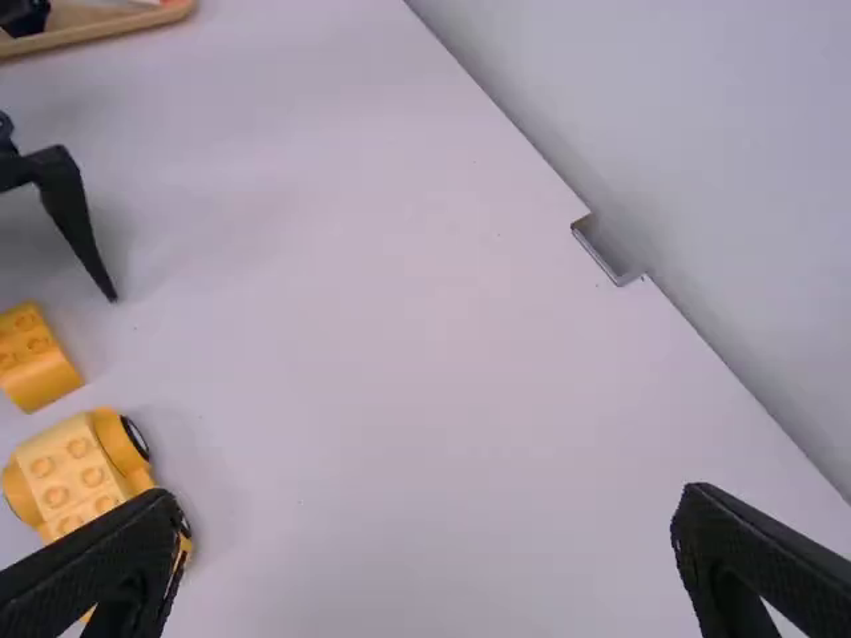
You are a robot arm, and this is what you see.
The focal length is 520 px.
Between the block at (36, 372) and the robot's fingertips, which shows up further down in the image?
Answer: the robot's fingertips
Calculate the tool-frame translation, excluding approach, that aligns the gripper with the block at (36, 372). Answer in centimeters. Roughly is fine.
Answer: 21 cm to the left; 7 cm down
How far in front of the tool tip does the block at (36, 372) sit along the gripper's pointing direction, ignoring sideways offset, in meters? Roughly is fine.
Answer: 0.17 m
